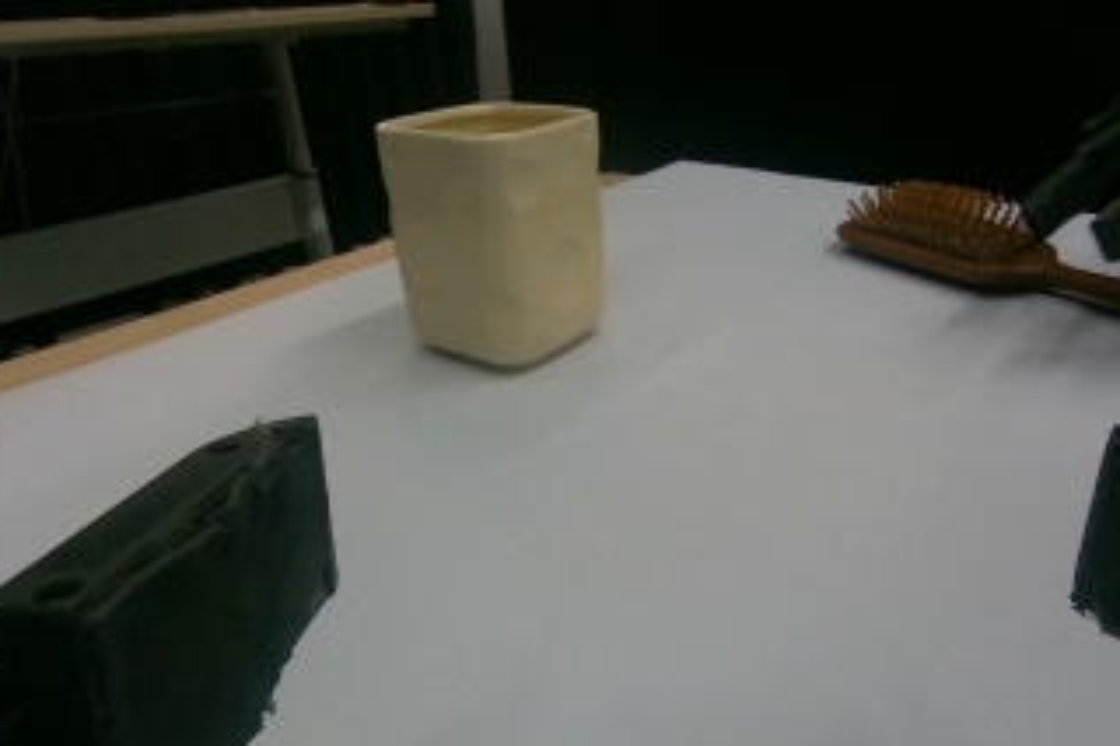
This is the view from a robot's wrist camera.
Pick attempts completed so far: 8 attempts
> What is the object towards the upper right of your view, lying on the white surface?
A brown hairbrush
> Checking: how far is the brush at pixel (974,225) from the cup at pixel (491,225), in meters?
0.293 meters
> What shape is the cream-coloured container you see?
It is a squarish, open-topped box shape with rounded corners.
> Does the cup at pixel (491,225) measure less than 0.18 meters from side to side?
Yes
> Which is farther away in this picture, the brush at pixel (974,225) or the cup at pixel (491,225)?
The brush
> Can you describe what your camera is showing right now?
My gripper's dark fingers are at the edges of the view, over a white tabletop holding a pale yellow square container and a brown bristled brush, with a dark background behind.
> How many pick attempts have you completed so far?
8 attempts
